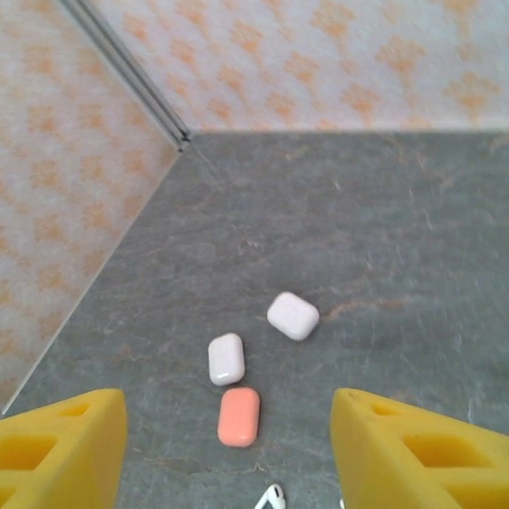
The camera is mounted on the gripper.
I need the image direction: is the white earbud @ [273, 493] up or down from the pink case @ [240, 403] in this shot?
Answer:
Down.
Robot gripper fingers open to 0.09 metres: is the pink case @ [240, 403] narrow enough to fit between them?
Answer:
Yes.
